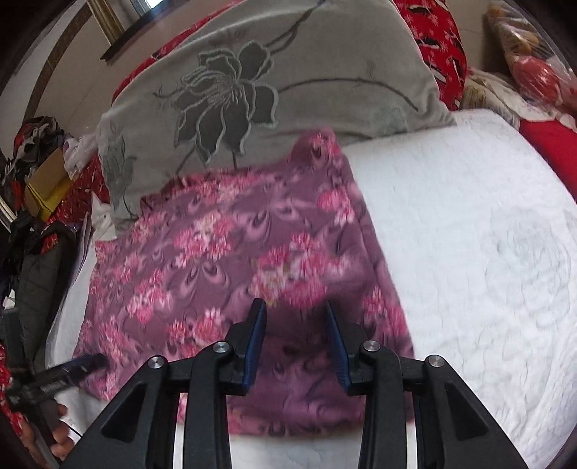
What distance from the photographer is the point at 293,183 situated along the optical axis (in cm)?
19.4

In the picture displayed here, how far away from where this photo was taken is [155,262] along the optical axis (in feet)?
0.663

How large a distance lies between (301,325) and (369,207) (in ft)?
0.392

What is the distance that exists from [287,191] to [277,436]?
0.186 meters

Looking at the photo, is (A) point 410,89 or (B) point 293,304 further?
(A) point 410,89

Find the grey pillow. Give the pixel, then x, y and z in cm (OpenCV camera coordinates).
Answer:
(289, 72), at (-0.2, -20.2, 19.9)

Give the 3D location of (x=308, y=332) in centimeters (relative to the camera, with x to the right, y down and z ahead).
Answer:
(1.0, 5.0, 12.3)

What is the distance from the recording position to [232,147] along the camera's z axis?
0.831 ft

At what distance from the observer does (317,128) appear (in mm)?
233

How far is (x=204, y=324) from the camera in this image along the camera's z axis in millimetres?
145

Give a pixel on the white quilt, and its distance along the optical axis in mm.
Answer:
(469, 235), 134 mm

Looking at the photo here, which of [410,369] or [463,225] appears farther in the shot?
[463,225]

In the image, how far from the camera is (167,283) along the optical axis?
0.176 m

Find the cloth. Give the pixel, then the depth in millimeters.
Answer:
[231,260], 164 millimeters

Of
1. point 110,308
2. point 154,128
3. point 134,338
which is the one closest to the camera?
point 134,338

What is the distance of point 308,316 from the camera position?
0.125 meters

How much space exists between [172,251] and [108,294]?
134 mm

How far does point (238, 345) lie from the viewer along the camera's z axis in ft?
0.271

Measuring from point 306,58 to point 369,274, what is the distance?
24.2 centimetres

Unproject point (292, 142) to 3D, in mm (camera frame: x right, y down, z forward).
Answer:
(2, -124, 242)
